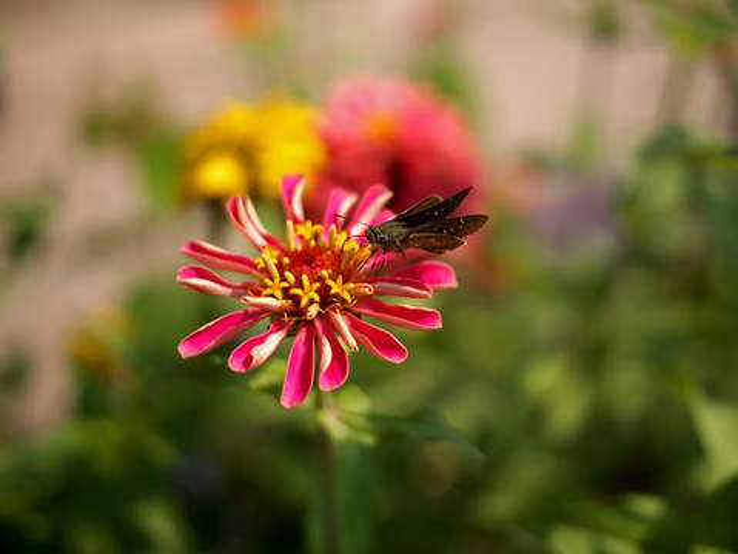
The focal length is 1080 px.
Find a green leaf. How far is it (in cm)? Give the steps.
Position in the image: (390, 425)
Edge pixels: (325, 414), (481, 453)
Apparent span = √((481 - 325)² + (453 - 414)²) = 161 px
Real span ≈ 3.3 cm
Distance from the camera = focal length × real span / apparent span = 1080 × 3.3 / 161 = 22.1 cm
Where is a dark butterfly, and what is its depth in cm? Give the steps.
Position in the image: (426, 226)
Edge pixels: (367, 239), (486, 216)
Apparent span = √((486 - 367)² + (239 - 216)²) = 121 px
Real span ≈ 2.4 cm
Distance from the camera = focal length × real span / apparent span = 1080 × 2.4 / 121 = 21.4 cm
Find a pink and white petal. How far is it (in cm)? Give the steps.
Position in the image: (219, 331)
Edge pixels: (179, 351), (268, 313)
Apparent span = √((268 - 179)² + (351 - 313)²) = 97 px
Real span ≈ 1.8 cm
Distance from the camera = focal length × real span / apparent span = 1080 × 1.8 / 97 = 20.0 cm
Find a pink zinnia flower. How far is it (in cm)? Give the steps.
Position in the image: (310, 290)
Edge pixels: (184, 283), (455, 283)
Apparent span = 455 - 184 = 271 px
Real span ≈ 5.3 cm
Distance from the camera = focal length × real span / apparent span = 1080 × 5.3 / 271 = 21.1 cm
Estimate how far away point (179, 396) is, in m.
0.299
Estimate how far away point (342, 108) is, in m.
0.325
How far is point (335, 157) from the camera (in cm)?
31.4
